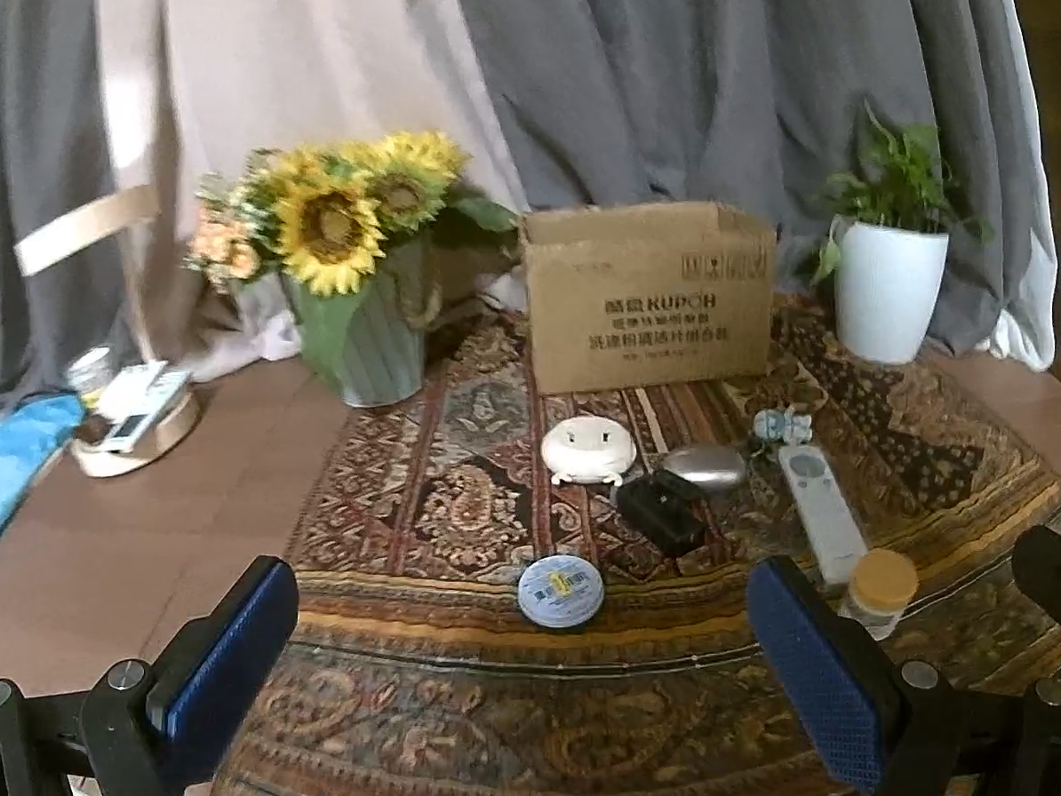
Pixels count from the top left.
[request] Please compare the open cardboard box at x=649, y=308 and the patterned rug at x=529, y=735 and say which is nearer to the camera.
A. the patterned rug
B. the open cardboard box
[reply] A
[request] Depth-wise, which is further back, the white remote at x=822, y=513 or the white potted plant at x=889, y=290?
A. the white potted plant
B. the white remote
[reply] A
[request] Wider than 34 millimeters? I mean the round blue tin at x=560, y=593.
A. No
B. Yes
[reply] B
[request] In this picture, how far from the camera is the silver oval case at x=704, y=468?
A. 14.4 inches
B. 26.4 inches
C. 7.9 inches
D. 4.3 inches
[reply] A
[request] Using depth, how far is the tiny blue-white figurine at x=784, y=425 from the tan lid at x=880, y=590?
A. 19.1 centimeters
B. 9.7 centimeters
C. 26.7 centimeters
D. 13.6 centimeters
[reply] A
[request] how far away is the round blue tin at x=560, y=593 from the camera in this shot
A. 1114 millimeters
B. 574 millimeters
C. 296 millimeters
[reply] C
